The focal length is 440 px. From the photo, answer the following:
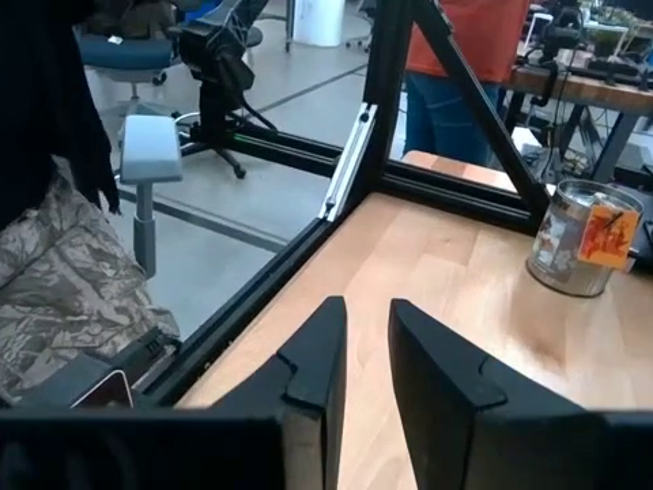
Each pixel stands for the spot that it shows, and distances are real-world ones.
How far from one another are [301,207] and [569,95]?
1253 millimetres

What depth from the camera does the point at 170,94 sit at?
318.0 centimetres

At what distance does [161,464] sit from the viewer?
0.035 meters

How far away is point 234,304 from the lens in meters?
0.356

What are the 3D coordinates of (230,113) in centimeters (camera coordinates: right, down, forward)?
(-13.7, -18.8, 63.1)

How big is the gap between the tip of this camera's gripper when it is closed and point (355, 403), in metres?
0.202

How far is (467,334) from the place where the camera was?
0.358 metres

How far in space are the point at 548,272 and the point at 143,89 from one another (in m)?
3.416

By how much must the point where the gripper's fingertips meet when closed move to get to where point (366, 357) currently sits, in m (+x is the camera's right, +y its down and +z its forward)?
(0.018, 0.065, 0.218)

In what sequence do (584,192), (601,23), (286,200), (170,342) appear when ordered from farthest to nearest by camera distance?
1. (286,200)
2. (601,23)
3. (584,192)
4. (170,342)

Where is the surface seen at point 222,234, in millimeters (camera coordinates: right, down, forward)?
(-461, -46, 1966)

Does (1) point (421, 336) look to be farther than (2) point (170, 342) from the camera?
No

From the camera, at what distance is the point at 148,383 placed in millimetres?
271

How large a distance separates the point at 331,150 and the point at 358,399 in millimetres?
400

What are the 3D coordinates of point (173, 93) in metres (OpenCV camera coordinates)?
(-1.114, -1.104, 3.209)

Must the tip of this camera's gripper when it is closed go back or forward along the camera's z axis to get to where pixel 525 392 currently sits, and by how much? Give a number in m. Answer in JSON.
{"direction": "back", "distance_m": 0.046}

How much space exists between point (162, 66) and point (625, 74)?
2217 millimetres

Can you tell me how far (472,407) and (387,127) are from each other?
0.498 m

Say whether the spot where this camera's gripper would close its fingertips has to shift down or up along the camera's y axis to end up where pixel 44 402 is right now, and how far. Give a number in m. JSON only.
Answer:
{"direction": "down", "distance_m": 0.055}

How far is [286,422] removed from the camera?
36mm

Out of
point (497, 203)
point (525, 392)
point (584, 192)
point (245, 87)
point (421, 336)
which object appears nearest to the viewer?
point (525, 392)

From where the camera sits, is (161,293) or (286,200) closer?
(161,293)

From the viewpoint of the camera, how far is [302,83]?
3866 mm

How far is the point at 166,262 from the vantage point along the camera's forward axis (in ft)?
5.771

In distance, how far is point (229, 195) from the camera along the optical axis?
2.288 meters

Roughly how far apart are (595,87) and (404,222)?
4.372 ft

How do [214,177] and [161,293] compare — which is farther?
[214,177]
